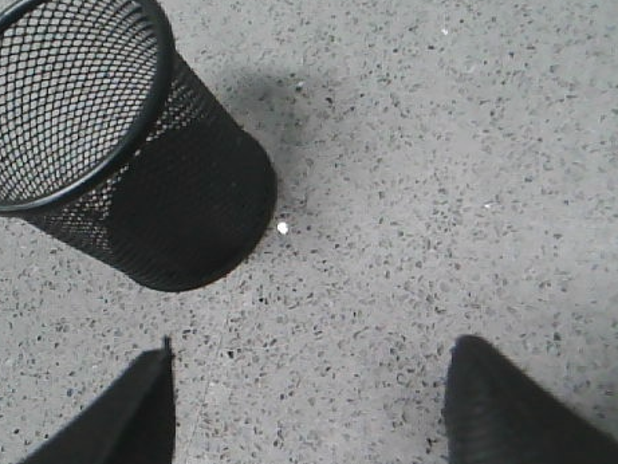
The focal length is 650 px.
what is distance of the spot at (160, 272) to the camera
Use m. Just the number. 0.261
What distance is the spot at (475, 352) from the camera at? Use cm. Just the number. 10.5
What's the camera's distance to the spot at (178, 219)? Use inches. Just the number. 9.3
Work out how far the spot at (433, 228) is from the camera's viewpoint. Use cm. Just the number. 25.4
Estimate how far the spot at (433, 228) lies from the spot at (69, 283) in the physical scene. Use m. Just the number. 0.166
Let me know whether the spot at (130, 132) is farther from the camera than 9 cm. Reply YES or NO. YES
